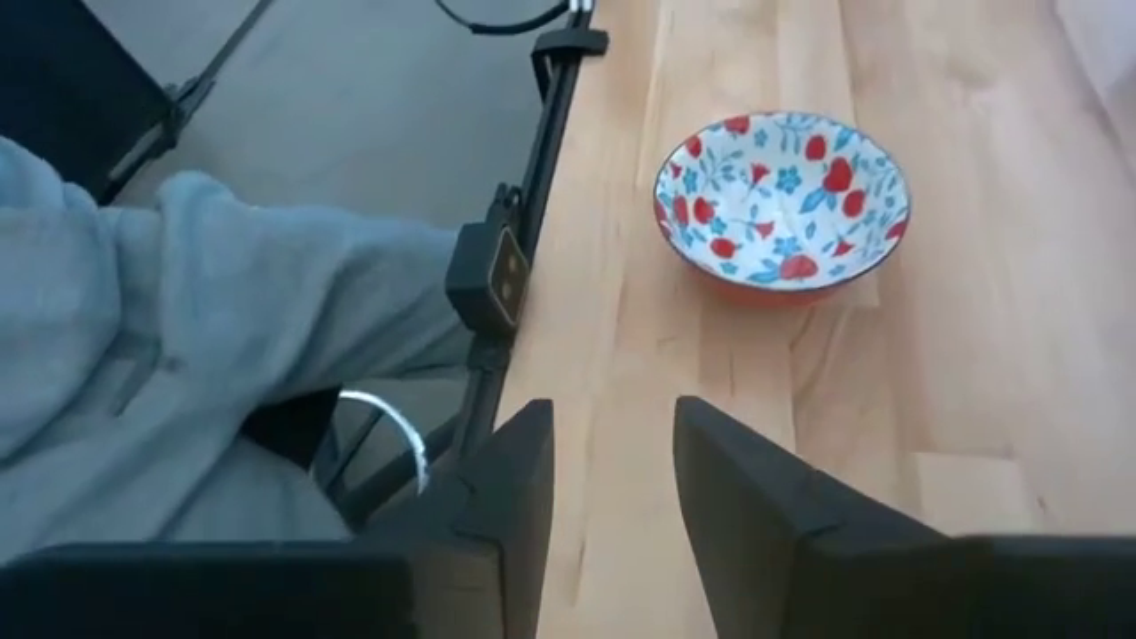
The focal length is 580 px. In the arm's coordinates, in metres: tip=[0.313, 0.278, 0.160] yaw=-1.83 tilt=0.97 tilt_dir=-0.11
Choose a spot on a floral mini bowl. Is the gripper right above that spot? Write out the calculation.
Floral mini bowl: at (783, 201)
Where the gripper would land: (667, 584)
Error right in the picture ≈ 0.087 m
Error up in the picture ≈ 0.199 m
Picture right, in the arm's axes = (cos(yaw), sin(yaw)) = (cos(-1.83), sin(-1.83)) = (-0.256, -0.967)
Picture up, in the arm's axes = (-sin(yaw), cos(yaw)) = (0.967, -0.256)
Move = error right × picture right + error up × picture up = 0.087 × (-0.256, -0.967) + 0.199 × (0.967, -0.256) = (0.170, -0.135) m
New position = tip + move = (0.313, 0.278) + (0.170, -0.135) = (0.483, 0.143) m
Distance to move = √(0.170² + (-0.135)²) = 0.217 m
Lined up (within 0.02 m)? 0.217 ≥ 0.02, so no
